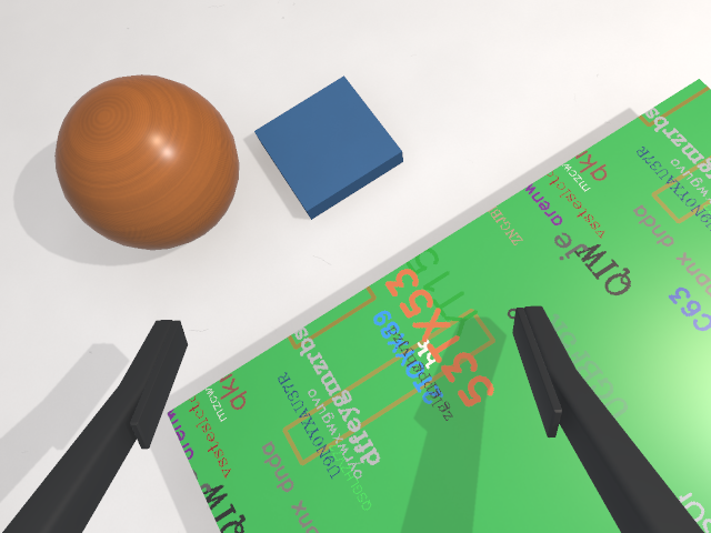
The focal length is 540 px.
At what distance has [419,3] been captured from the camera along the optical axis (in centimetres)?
26.1

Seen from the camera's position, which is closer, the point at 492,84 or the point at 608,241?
the point at 608,241

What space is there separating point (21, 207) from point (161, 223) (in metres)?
0.109

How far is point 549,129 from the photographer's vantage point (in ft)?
0.759

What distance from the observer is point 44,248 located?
0.248 metres

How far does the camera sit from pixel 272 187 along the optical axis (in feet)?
0.791

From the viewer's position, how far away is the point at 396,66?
0.826 ft

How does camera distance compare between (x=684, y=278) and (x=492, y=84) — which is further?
(x=492, y=84)

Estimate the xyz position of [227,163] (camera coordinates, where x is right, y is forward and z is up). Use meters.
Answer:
(-0.048, 0.204, 0.038)

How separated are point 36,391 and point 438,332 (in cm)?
16.9

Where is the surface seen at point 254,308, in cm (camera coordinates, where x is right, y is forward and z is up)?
(-4.1, 22.5, -1.7)

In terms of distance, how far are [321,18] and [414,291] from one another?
0.155 metres

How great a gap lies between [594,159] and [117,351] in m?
0.203

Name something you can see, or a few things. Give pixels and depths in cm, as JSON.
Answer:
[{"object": "book", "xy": [449, 375], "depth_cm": 18.1}, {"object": "tile", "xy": [329, 147], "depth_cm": 23.3}, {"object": "ball", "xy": [147, 162], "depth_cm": 18.2}]

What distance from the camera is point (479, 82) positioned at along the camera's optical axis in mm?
243

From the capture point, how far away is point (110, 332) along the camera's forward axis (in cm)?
23.0

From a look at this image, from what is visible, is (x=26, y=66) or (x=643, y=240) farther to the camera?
(x=26, y=66)

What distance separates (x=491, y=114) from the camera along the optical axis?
0.778 feet
